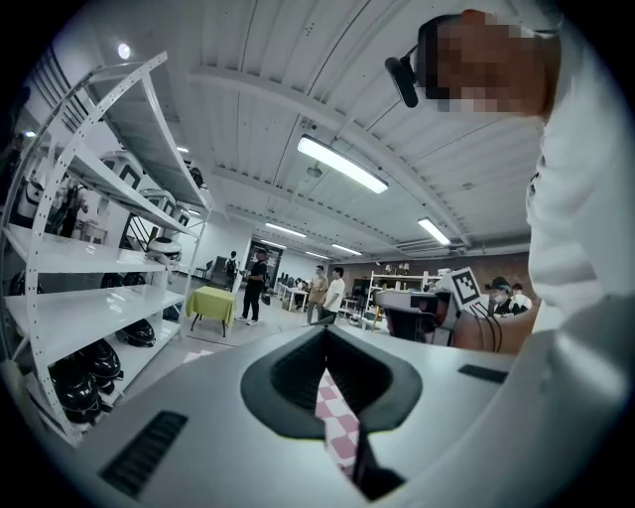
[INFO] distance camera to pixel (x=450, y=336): 0.6 ft
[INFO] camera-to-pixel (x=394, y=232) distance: 12.3 ft
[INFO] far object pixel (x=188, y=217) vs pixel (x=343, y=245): pixel (x=343, y=245)
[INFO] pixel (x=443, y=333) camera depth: 0.6 ft
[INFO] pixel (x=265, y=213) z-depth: 14.3 ft
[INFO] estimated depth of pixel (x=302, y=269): 16.7 ft
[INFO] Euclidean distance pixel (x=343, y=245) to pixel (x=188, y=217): 13.9 ft
